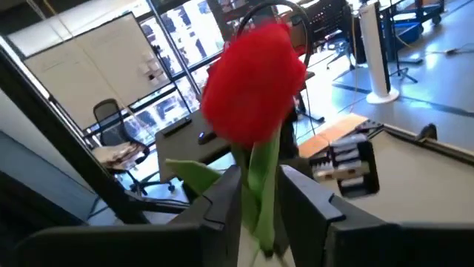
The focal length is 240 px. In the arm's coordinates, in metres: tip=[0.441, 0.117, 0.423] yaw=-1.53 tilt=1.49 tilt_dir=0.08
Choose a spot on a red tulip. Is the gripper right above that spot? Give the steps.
Red tulip: at (255, 80)
Spot straight below the gripper: below the image
Gap right in the image ≈ 0.014 m
Gap up in the image ≈ -0.004 m
Image right, in the arm's axes = (cos(yaw), sin(yaw)) = (cos(-1.53), sin(-1.53)) = (0.041, -0.999)
Image up, in the arm's axes = (-sin(yaw), cos(yaw)) = (0.999, 0.041)
Move = gap right · image right + gap up · image up = 0.014 · (0.041, -0.999) + (-0.004) · (0.999, 0.041) = (-0.003, -0.014) m
Goal = tip + move = (0.441, 0.117) + (-0.003, -0.014) = (0.438, 0.103) m
Length of the move = √((-0.003)² + (-0.014)²) = 0.014 m
Lined up (within 0.02 m)? 0.014 < 0.02, so yes
